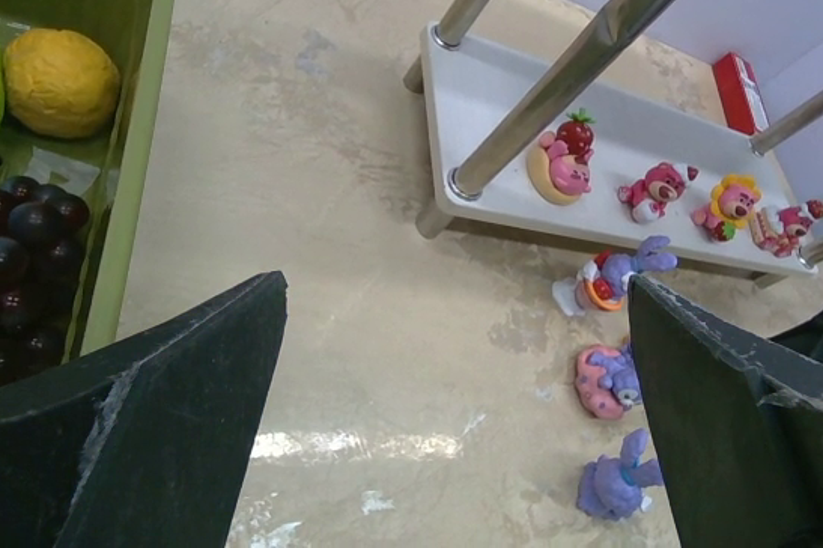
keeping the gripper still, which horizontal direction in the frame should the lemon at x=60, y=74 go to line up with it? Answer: Right
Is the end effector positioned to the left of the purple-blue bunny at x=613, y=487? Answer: Yes
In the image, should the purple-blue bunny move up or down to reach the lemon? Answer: Up
